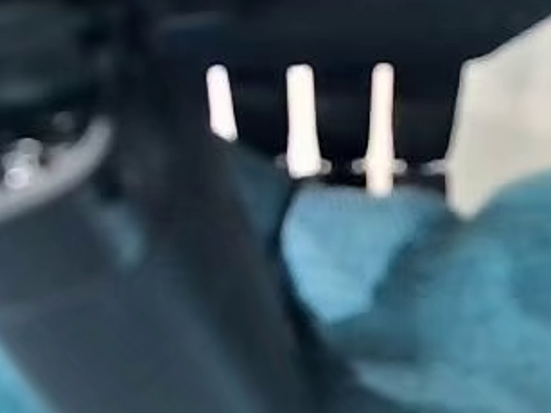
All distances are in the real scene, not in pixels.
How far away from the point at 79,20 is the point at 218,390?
6.0cm

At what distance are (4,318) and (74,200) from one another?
23 millimetres

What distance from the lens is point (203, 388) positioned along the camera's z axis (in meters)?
0.09

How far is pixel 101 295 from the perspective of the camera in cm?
7.3

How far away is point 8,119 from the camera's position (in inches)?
2.66

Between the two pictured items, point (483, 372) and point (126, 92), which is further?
point (483, 372)

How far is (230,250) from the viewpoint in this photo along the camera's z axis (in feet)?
0.27

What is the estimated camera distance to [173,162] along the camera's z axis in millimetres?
71

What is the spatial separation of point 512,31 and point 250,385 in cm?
6.9

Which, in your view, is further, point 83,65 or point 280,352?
point 280,352

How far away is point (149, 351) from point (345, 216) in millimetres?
56

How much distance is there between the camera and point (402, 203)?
124 mm

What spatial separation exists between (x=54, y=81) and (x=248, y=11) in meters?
0.02

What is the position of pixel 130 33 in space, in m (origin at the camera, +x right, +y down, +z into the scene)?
(-0.017, -0.021, 0.065)

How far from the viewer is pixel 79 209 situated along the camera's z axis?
0.06 meters

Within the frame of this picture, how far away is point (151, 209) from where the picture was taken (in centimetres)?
6.9

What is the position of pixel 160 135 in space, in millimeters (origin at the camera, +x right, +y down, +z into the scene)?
(-14, -9, 68)

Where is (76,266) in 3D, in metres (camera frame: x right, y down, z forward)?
(-0.024, 0.007, 0.068)

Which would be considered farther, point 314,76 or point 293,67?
point 314,76

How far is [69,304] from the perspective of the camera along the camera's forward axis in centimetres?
7.3

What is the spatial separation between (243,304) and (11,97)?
4.3 centimetres
